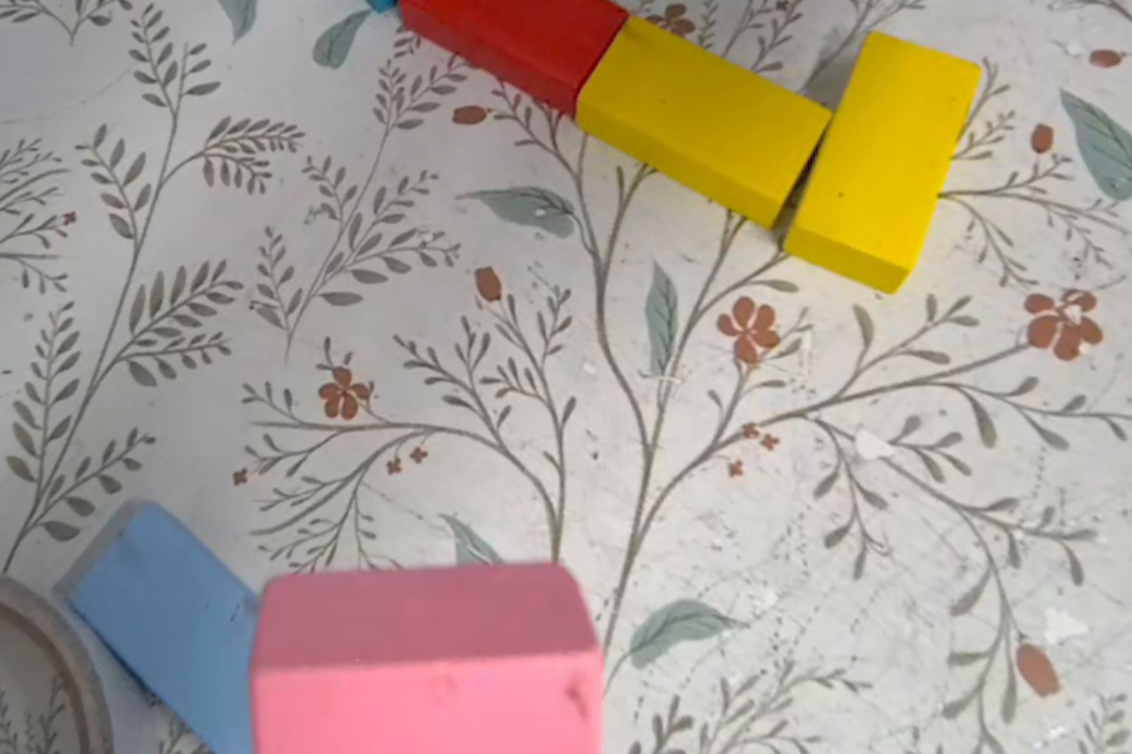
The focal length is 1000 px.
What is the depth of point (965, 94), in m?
0.257
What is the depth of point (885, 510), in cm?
23.7
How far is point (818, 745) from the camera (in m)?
0.221
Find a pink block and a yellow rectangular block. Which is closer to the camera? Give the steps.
Pink block: at (423, 680), depth: about 7.7 cm
Yellow rectangular block: at (670, 105), depth: about 26.7 cm
Comparison: 7.7 < 26.7
Closer to the camera: pink block
